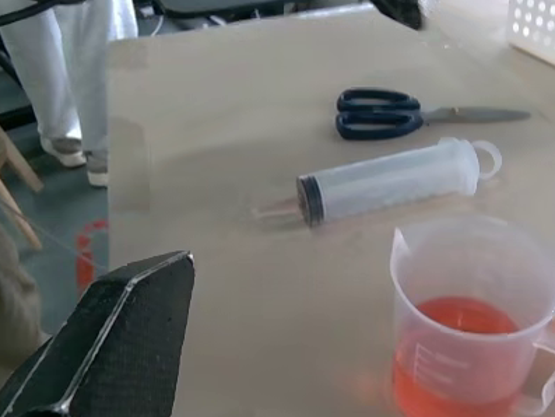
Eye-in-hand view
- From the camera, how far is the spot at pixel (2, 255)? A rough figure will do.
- Relative to the camera, the spot at pixel (2, 255) sits at a depth of 78 cm.
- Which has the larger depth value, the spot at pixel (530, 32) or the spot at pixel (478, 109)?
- Of the spot at pixel (530, 32) and the spot at pixel (478, 109), the more distant from the viewpoint is the spot at pixel (530, 32).
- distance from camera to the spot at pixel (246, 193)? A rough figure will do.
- The spot at pixel (246, 193) has a depth from the camera of 44 cm.
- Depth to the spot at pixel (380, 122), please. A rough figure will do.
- The z-distance from the camera to the spot at pixel (380, 122) is 50 cm.
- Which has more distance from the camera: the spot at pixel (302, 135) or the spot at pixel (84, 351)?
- Of the spot at pixel (84, 351) and the spot at pixel (302, 135), the one sitting further away is the spot at pixel (302, 135).
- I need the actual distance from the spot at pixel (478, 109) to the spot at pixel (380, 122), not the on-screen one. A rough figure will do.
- The 3D distance between the spot at pixel (478, 109) and the spot at pixel (380, 122) comes to 10 cm.
